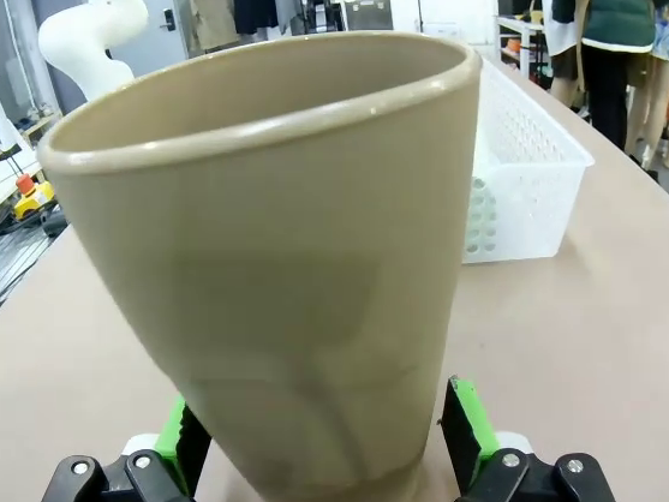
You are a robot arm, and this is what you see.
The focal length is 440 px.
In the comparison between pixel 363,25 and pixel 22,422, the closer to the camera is pixel 22,422.
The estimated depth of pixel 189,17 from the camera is 3.47 m.
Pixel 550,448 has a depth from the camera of 0.16 m.
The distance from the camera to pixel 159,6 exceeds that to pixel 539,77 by 0.72 m.
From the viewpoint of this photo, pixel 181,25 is 3.42 m away.
